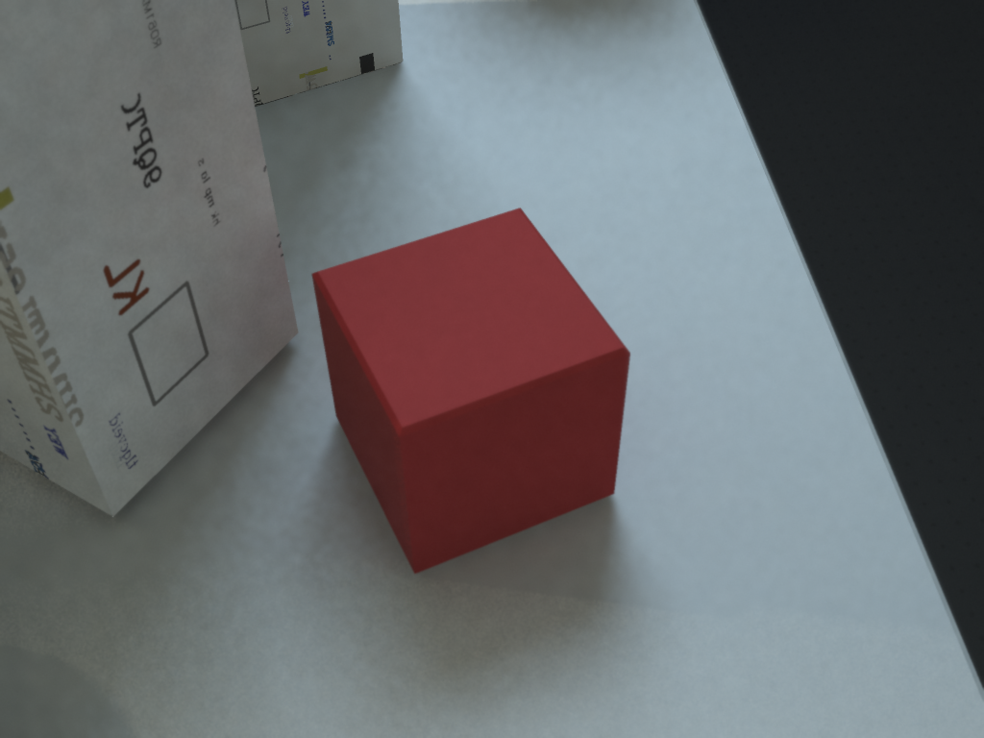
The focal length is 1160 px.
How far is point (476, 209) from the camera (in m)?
0.321
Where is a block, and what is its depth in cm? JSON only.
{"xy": [473, 384], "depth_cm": 21.4}
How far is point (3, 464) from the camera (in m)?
0.263
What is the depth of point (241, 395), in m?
0.276
